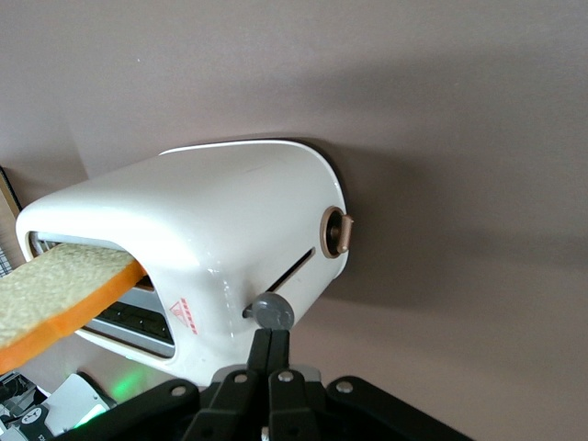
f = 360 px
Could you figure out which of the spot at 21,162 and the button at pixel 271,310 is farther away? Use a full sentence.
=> Of the spot at 21,162 and the button at pixel 271,310, the more remote from the camera is the spot at 21,162.
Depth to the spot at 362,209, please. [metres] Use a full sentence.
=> The distance between the lens and the spot at 362,209 is 0.298 metres.
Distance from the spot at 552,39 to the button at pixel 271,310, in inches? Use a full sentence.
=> The vector from the button at pixel 271,310 to the spot at 552,39 has a length of 8.5 inches.
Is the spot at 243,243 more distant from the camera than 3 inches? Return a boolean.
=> True
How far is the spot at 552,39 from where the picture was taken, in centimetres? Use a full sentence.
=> From where the picture was taken, the spot at 552,39 is about 19.6 centimetres away.
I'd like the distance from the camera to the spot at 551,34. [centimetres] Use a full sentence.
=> Looking through the camera, the spot at 551,34 is about 19.6 centimetres away.
